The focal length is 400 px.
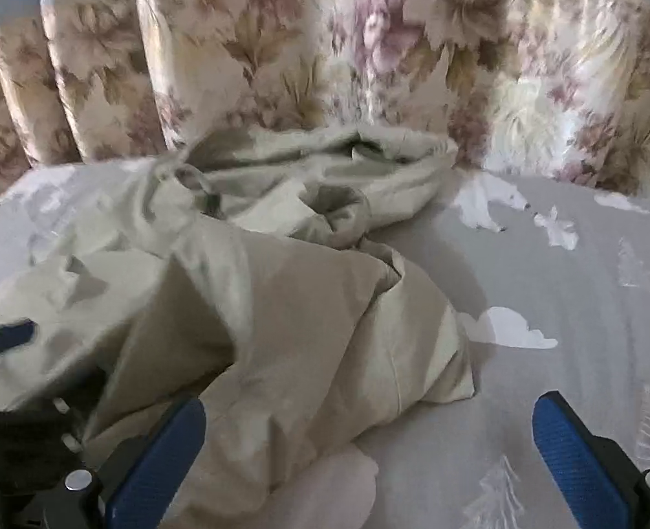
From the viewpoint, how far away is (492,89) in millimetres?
466

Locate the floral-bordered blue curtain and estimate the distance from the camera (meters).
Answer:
[365, 32], 0.395 meters

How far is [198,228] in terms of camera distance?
0.187 m

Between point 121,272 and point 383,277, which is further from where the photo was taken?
point 121,272

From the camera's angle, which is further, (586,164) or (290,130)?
(290,130)

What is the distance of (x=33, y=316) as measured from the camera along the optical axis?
24.6cm

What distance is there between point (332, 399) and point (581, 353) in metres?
0.183

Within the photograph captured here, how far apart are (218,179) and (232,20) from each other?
22.0cm

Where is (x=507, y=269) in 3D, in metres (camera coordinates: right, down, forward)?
(0.148, 0.003, 0.302)

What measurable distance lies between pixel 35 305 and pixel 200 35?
13.21 inches

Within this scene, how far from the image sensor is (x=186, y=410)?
99 mm

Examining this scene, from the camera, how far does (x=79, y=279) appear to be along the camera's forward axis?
0.898 feet

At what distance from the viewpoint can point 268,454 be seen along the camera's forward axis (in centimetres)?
15.9

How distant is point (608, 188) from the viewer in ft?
1.707

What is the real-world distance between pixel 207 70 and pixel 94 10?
221mm

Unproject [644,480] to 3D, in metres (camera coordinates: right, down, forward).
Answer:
(0.066, 0.045, 0.054)

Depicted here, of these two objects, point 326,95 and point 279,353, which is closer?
point 279,353

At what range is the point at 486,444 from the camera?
20.1cm

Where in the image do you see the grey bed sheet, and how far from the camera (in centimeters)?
[611,388], 21.3 centimeters
